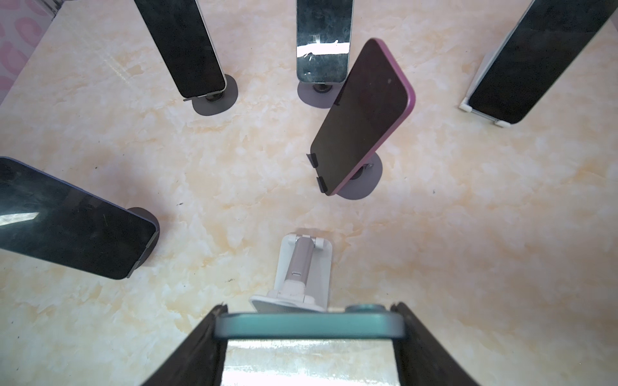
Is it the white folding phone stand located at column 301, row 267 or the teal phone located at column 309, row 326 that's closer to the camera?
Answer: teal phone
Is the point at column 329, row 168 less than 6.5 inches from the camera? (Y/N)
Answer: N
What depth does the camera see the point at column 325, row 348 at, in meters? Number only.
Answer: 0.243
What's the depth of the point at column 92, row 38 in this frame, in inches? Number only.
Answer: 18.3
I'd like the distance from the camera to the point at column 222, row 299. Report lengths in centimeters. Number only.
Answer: 27.0
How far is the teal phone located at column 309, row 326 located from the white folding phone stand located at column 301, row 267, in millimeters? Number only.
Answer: 153
